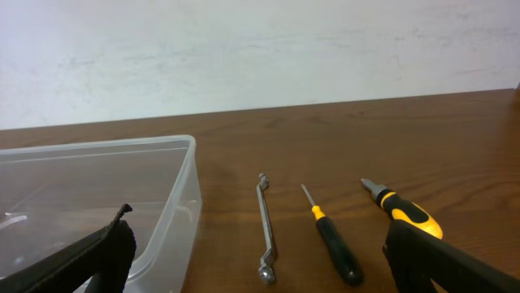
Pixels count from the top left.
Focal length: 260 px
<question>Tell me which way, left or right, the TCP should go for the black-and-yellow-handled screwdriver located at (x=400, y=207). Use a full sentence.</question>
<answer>Relative to the gripper, the black-and-yellow-handled screwdriver located at (x=400, y=207) is on the right.</answer>
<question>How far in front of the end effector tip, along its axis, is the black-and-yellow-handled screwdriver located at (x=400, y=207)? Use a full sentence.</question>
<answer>In the pointing direction, the distance still to close between the jaws and the black-and-yellow-handled screwdriver located at (x=400, y=207) is 16.2 centimetres.</answer>
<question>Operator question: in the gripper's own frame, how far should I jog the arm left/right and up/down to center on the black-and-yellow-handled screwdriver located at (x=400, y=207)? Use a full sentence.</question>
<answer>The in-plane displacement from the gripper axis to the black-and-yellow-handled screwdriver located at (x=400, y=207) amounts to 15.5 centimetres right and 11.0 centimetres down.</answer>
